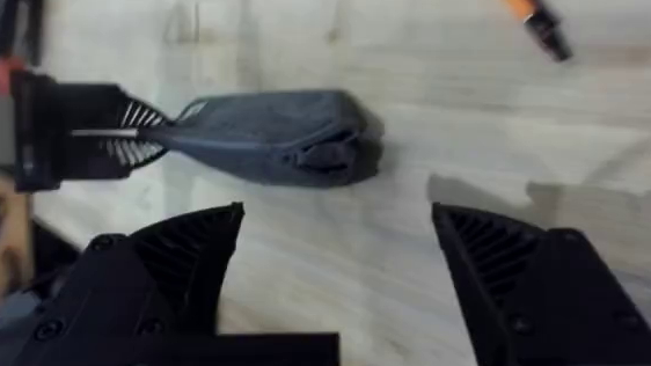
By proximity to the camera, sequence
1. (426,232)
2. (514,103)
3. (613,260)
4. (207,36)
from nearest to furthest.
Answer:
(613,260) < (514,103) < (426,232) < (207,36)

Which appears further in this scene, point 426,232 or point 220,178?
point 220,178

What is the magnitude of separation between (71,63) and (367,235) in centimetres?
62.6

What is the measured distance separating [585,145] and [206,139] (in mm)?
262

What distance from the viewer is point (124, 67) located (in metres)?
0.600

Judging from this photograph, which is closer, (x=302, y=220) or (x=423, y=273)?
(x=423, y=273)

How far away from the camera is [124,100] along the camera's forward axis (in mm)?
384

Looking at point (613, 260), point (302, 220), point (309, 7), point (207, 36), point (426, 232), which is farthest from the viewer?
point (207, 36)

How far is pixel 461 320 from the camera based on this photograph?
0.317 meters

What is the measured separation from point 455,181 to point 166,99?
39.2 centimetres

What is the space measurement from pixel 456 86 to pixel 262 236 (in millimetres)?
255

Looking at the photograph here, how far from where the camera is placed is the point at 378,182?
13.78 inches

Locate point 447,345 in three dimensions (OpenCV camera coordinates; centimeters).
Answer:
(9.4, 12.5, 32.7)

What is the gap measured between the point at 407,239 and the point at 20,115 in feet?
1.073

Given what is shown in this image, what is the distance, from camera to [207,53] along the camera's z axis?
18.74 inches

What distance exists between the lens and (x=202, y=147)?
1.101ft

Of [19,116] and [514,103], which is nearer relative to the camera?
[514,103]

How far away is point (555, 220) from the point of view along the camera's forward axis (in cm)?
26.6

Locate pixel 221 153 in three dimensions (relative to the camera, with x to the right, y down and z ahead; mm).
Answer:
(-81, -23, 332)

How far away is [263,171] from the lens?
33.8 centimetres

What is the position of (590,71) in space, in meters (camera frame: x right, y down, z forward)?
(0.157, -0.066, 0.246)

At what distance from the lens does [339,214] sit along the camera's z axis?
1.248 ft

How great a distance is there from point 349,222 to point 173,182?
283mm
